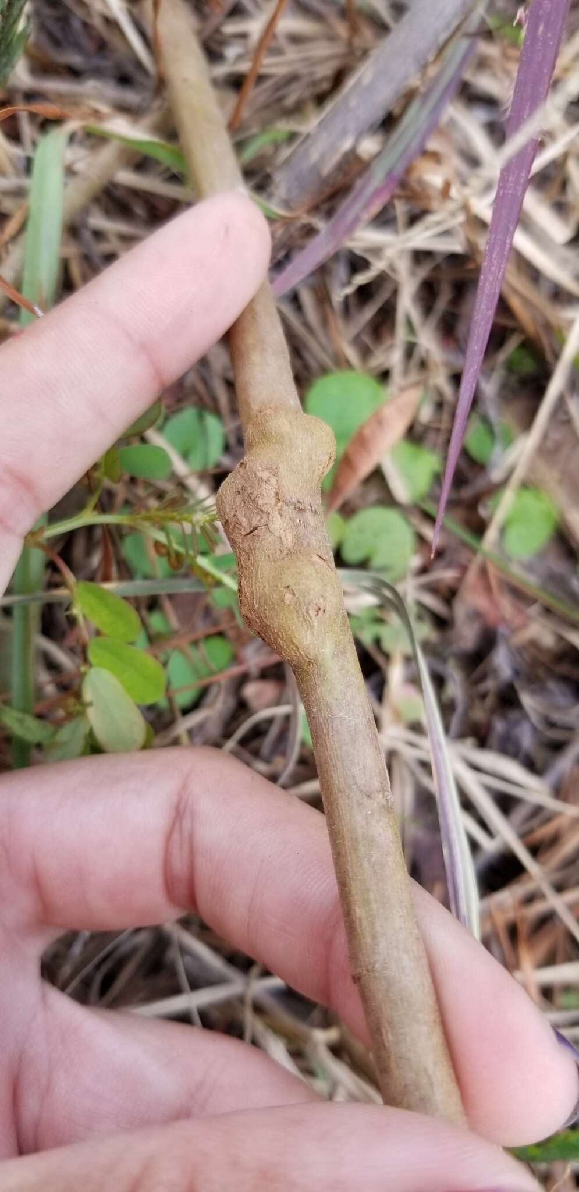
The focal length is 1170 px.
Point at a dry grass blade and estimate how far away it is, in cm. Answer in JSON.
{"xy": [441, 766], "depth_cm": 16.9}
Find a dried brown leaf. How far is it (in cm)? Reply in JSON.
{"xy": [373, 442], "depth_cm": 19.6}
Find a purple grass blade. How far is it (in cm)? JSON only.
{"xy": [383, 169], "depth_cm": 18.0}
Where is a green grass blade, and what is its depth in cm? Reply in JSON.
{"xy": [39, 295], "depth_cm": 17.1}
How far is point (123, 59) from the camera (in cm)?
19.9
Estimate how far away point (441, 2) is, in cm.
17.4
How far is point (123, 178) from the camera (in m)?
0.20
